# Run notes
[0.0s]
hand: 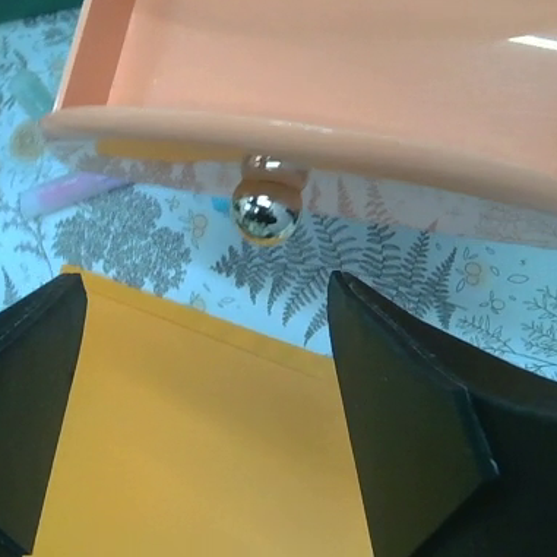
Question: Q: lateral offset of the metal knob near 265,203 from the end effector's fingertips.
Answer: 2 cm to the right

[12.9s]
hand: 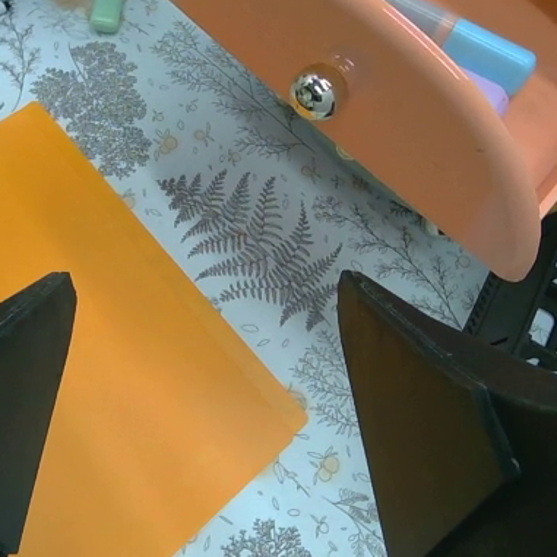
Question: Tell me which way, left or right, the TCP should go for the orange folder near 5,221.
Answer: Left

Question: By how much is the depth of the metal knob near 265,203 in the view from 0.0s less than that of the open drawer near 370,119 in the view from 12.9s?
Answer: 5 cm

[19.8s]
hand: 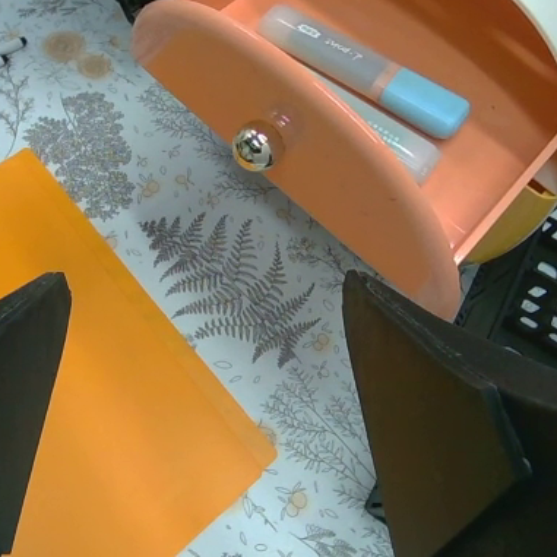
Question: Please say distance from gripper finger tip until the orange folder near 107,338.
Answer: 28 cm

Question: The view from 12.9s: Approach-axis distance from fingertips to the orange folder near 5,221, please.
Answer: 18 cm

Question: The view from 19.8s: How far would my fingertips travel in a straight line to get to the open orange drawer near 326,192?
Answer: 12 cm

